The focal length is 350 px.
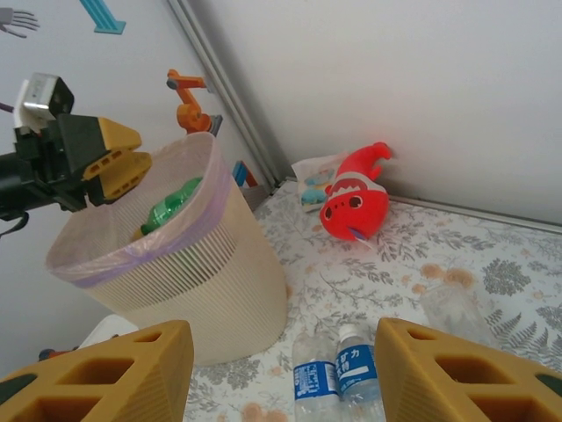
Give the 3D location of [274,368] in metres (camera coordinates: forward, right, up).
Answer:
(0.534, -0.012, -0.246)

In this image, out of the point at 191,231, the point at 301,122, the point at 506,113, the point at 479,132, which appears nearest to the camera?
the point at 191,231

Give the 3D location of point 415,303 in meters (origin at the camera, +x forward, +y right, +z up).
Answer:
(0.516, 0.200, -0.140)

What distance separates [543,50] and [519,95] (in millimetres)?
62

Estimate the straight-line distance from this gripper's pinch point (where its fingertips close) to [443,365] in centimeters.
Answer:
4.0

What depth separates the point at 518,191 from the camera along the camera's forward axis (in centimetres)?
55.9

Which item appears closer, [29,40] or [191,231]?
[191,231]

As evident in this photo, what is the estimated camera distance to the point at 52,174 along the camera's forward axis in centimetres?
31.0

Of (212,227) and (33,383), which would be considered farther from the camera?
(212,227)

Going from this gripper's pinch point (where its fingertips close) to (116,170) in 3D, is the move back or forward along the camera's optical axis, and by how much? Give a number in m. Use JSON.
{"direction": "forward", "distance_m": 0.270}

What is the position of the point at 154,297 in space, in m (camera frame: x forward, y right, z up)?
(0.420, -0.156, -0.106)

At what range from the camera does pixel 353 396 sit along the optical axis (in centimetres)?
41.1

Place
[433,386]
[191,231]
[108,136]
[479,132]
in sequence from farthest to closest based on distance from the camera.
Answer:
[479,132] → [191,231] → [108,136] → [433,386]

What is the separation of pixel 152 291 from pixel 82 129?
0.201 meters

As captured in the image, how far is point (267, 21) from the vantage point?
65.9cm

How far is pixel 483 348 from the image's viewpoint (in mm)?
73

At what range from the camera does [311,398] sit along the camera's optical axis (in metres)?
0.430

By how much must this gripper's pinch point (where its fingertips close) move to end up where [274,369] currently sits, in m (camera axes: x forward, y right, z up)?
(0.440, -0.012, -0.212)

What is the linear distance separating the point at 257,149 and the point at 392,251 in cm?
45.5

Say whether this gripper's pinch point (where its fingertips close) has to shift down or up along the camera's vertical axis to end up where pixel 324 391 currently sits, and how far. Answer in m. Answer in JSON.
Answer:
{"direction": "down", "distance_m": 0.192}

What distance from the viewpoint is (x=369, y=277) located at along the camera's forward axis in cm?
58.4

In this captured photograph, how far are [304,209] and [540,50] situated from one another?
484 millimetres

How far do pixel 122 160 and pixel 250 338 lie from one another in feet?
1.071

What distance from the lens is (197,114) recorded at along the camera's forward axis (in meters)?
0.782

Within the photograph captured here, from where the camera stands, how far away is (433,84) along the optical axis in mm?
529

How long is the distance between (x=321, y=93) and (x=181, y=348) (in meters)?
0.678

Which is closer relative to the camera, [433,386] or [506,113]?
[433,386]
